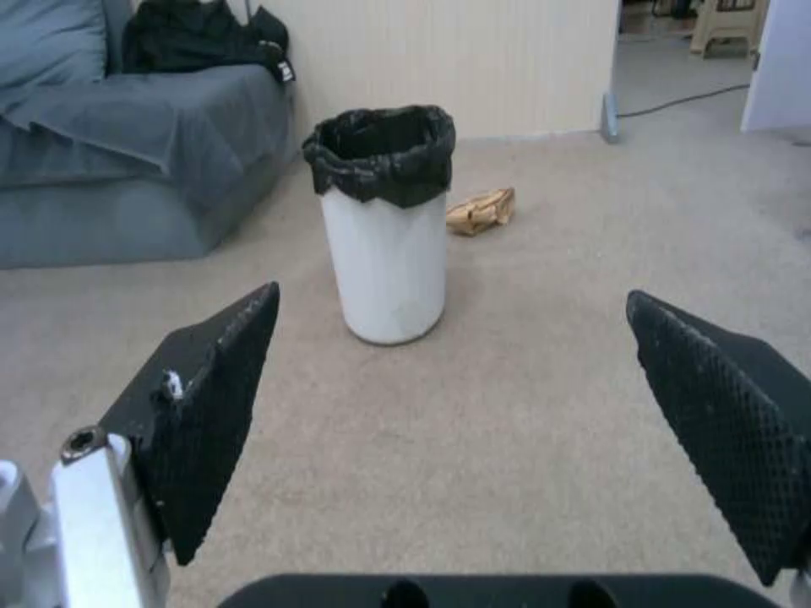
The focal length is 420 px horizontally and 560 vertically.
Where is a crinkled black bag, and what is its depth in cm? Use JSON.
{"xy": [378, 167], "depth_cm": 58.3}
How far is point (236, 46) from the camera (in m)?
1.400
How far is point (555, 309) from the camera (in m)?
0.758
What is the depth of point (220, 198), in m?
1.009
